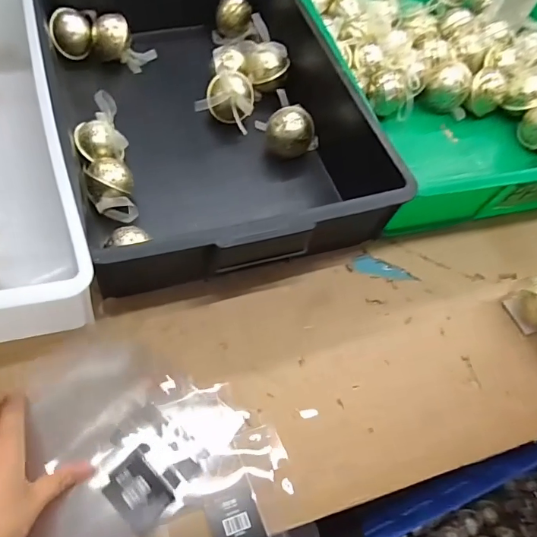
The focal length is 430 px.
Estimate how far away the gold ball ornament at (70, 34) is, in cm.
62.4
